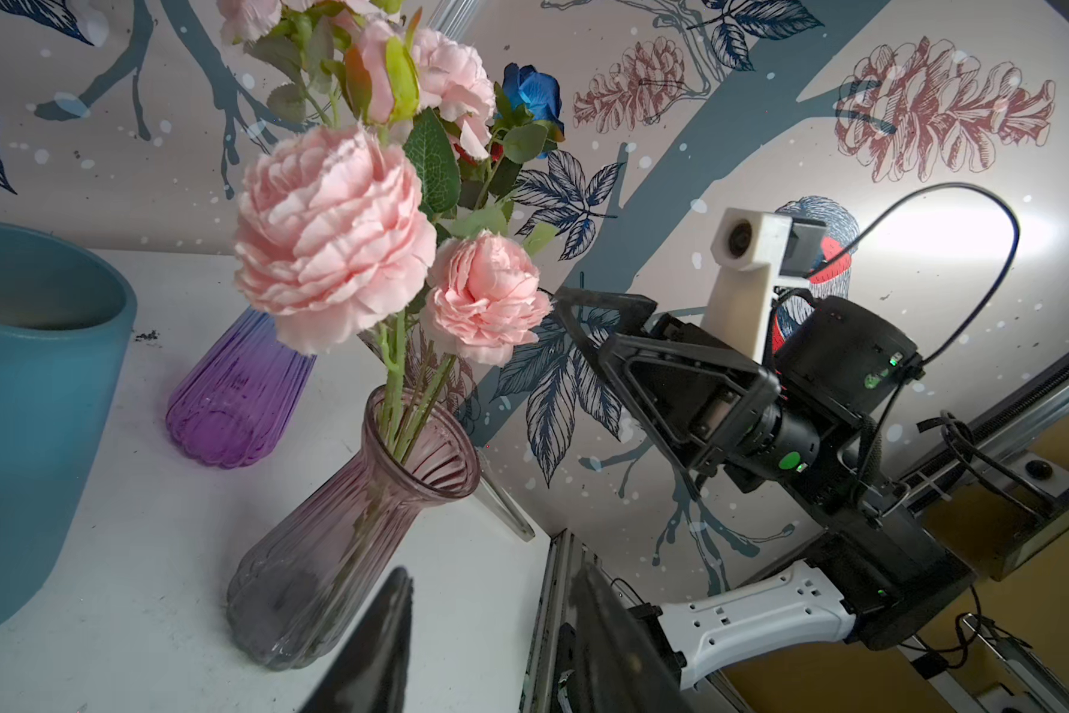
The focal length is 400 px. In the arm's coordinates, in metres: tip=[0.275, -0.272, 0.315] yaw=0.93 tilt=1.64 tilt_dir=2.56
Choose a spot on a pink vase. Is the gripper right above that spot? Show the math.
Pink vase: pixel (304, 578)
Where the gripper would land: below the picture
Gap right in the picture ≈ 0.000 m
Gap up in the picture ≈ 0.154 m
Picture right, in the arm's axes = (cos(yaw), sin(yaw)) = (cos(0.93), sin(0.93)) = (0.598, 0.802)
Picture up, in the arm's axes = (-sin(yaw), cos(yaw)) = (-0.802, 0.598)
Move = gap right × picture right + gap up × picture up = 0.000 × (0.598, 0.802) + 0.154 × (-0.802, 0.598) = (-0.124, 0.092) m
Target = tip + move = (0.275, -0.272) + (-0.124, 0.092) = (0.151, -0.180) m
Length of the move = √((-0.124)² + 0.092²) = 0.154 m
Lined up (within 0.02 m)? 0.154 ≥ 0.02, so no
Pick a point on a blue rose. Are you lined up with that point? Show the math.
Blue rose: pixel (528, 86)
Where the gripper would land: below the picture
Gap right in the picture ≈ -0.064 m
Gap up in the picture ≈ 0.329 m
Picture right, in the arm's axes = (cos(yaw), sin(yaw)) = (cos(0.93), sin(0.93)) = (0.598, 0.802)
Picture up, in the arm's axes = (-sin(yaw), cos(yaw)) = (-0.802, 0.598)
Move = gap right × picture right + gap up × picture up = -0.064 × (0.598, 0.802) + 0.329 × (-0.802, 0.598) = (-0.302, 0.145) m
Target = tip + move = (0.275, -0.272) + (-0.302, 0.145) = (-0.027, -0.127) m
Length of the move = √((-0.302)² + 0.145²) = 0.335 m
Lined up (within 0.02 m)? 0.335 ≥ 0.02, so no
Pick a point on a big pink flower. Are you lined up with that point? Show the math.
Big pink flower: pixel (336, 235)
Where the gripper would land: below the picture
Gap right in the picture ≈ -0.077 m
Gap up in the picture ≈ 0.056 m
Picture right, in the arm's axes = (cos(yaw), sin(yaw)) = (cos(0.93), sin(0.93)) = (0.598, 0.802)
Picture up, in the arm's axes = (-sin(yaw), cos(yaw)) = (-0.802, 0.598)
Move = gap right × picture right + gap up × picture up = -0.077 × (0.598, 0.802) + 0.056 × (-0.802, 0.598) = (-0.091, -0.028) m
Target = tip + move = (0.275, -0.272) + (-0.091, -0.028) = (0.184, -0.300) m
Length of the move = √((-0.091)² + (-0.028)²) = 0.095 m
Lined up (within 0.02 m)? 0.095 ≥ 0.02, so no
